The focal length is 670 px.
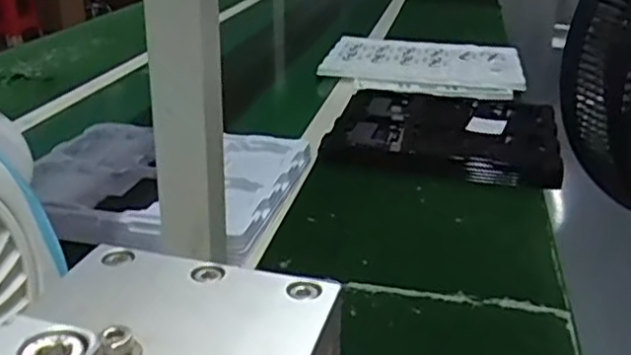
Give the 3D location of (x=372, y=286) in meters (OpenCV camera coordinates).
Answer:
(0.053, 0.102, 0.630)

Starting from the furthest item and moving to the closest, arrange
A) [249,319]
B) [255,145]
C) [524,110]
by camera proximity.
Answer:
[524,110], [255,145], [249,319]

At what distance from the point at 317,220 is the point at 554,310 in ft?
0.870

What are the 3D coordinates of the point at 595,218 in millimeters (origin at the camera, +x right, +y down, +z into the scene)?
(270, 40, 652)

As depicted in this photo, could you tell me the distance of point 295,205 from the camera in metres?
0.787

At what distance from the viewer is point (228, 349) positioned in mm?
168

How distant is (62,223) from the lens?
2.240ft

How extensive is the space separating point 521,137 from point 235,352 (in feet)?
2.757

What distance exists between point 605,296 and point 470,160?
25.6 cm

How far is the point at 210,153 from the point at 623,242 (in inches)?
16.36

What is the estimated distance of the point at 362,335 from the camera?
560 millimetres

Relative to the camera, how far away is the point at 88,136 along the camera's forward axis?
90.1cm

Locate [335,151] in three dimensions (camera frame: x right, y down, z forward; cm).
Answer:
(2.7, -3.5, 90.4)

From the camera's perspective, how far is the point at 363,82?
121.0cm

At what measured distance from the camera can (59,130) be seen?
0.978 meters

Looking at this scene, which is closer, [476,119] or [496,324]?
[496,324]

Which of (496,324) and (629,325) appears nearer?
(496,324)

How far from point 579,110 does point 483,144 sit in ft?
1.156

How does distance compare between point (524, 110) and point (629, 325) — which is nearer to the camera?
point (629, 325)

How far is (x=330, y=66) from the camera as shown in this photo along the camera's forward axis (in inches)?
49.82

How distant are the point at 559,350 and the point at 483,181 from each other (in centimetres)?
33.9

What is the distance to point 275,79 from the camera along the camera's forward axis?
232.3 cm

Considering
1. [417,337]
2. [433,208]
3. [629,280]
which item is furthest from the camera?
[433,208]
